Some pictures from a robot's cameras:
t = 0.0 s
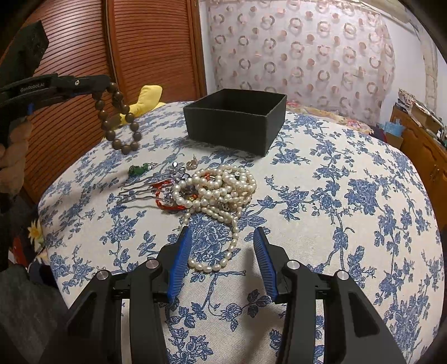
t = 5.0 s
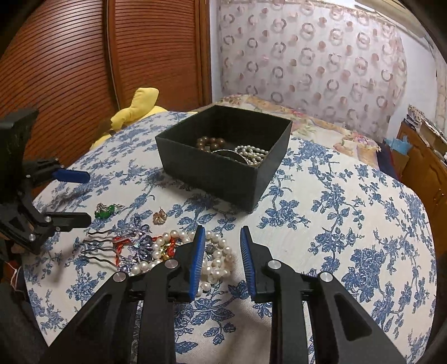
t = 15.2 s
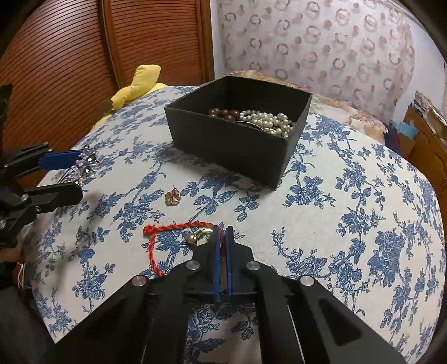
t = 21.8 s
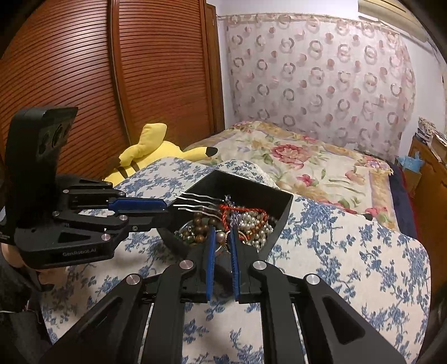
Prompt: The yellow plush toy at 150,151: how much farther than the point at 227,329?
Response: about 52.5 centimeters

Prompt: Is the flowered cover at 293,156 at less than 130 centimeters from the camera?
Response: yes

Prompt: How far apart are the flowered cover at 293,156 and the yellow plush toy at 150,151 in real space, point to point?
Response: about 80.2 centimeters

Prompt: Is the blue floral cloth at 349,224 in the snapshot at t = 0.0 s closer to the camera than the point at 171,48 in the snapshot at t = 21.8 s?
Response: yes

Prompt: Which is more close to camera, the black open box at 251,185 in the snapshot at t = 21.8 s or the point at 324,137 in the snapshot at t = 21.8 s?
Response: the black open box at 251,185 in the snapshot at t = 21.8 s

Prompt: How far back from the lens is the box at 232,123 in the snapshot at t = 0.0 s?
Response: about 21.2 centimeters

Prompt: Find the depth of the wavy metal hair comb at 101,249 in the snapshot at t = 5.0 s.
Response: about 13.3 centimeters

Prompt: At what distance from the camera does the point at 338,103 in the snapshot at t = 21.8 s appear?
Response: about 138.7 centimeters

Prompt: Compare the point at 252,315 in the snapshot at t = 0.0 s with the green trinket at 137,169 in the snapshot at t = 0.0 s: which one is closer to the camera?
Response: the point at 252,315 in the snapshot at t = 0.0 s

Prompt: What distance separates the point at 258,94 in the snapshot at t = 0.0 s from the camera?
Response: about 28.0 centimeters

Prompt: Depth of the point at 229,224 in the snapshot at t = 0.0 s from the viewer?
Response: about 15.2 centimeters

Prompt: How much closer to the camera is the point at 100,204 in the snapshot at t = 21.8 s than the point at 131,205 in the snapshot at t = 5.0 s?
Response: 4.4 centimeters

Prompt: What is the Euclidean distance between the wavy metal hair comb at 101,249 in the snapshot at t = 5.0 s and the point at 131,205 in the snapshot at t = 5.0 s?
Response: about 6.7 centimeters

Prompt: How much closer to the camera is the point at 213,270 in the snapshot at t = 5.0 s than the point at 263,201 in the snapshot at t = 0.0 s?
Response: 4.4 centimeters

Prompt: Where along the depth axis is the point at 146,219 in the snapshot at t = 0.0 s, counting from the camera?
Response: about 16.3 centimeters

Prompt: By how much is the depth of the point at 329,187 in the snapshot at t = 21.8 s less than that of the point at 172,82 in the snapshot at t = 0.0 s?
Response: 29.2 centimeters

